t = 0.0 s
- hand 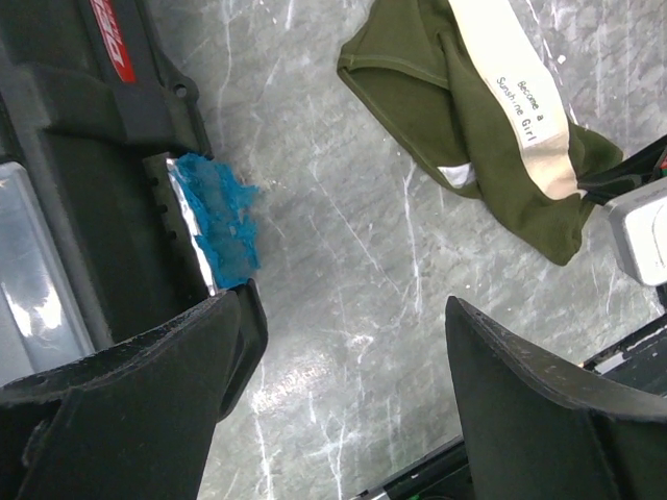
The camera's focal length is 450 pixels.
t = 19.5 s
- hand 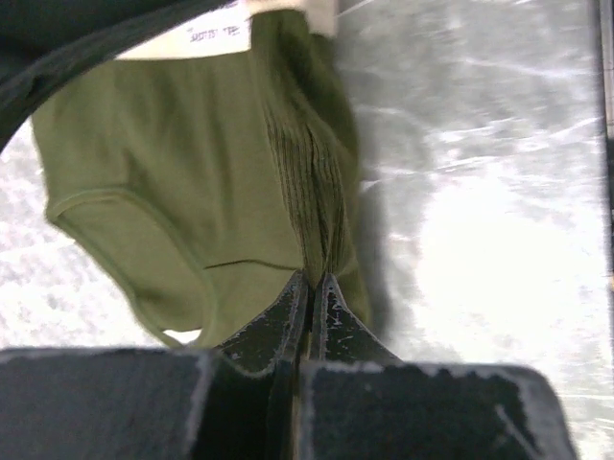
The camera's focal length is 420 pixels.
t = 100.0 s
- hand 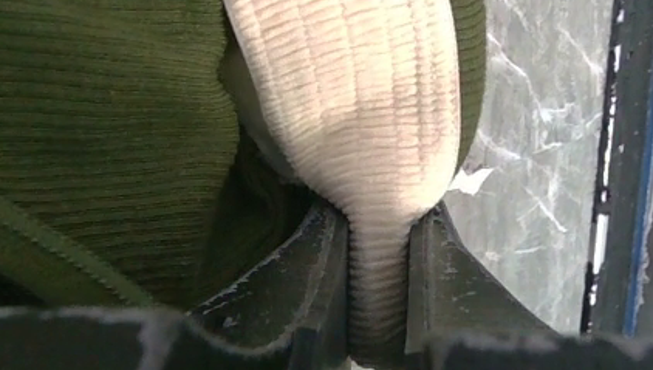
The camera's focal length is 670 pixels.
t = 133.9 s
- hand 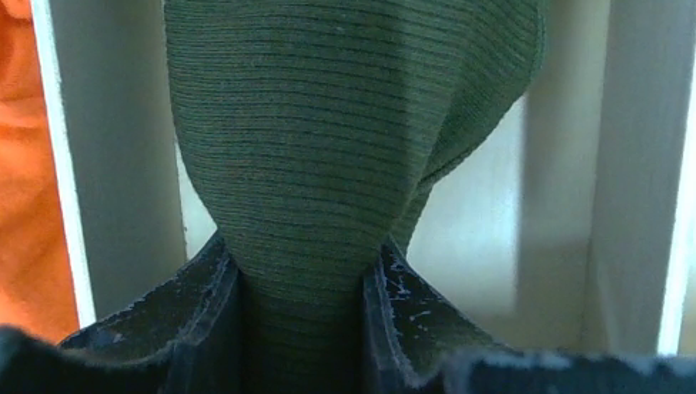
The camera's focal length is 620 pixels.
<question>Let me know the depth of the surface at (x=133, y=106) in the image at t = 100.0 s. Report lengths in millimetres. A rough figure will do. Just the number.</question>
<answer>99</answer>
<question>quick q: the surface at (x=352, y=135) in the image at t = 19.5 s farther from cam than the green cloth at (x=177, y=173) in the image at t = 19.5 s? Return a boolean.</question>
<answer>False</answer>
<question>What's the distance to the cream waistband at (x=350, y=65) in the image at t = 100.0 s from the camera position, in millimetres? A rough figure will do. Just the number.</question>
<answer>114</answer>
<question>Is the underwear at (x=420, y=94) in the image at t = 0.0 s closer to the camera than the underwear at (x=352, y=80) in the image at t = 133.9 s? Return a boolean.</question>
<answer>False</answer>
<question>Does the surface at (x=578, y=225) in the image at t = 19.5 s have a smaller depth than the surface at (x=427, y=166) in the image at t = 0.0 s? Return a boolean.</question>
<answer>True</answer>
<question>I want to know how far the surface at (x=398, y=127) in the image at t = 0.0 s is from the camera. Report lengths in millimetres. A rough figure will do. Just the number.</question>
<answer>356</answer>
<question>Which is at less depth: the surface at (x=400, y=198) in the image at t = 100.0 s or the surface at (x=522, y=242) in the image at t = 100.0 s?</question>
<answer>surface at (x=400, y=198) in the image at t = 100.0 s</answer>
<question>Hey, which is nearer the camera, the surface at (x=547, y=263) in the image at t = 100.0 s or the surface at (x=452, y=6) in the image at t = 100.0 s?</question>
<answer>surface at (x=452, y=6) in the image at t = 100.0 s</answer>
